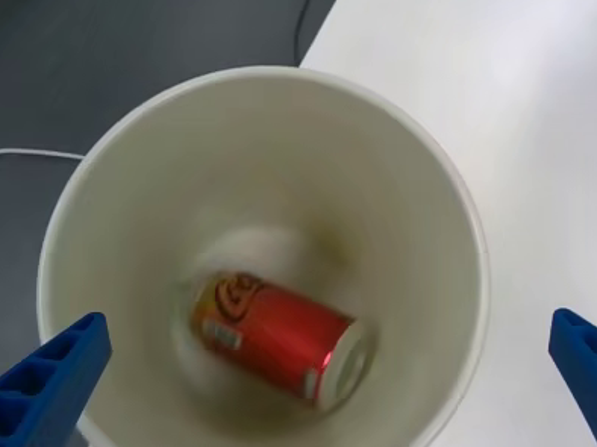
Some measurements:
For the log: distance between the can at (278,338) and the green bin at (429,171)?
143 mm.
Need the can's length.
121 mm.
Judging by the image, how wide do you think the can is?
57 mm.
What's the distance to the green bin from the camera position?
318 mm.
So how far away from us is the can in this picture?
367 mm.
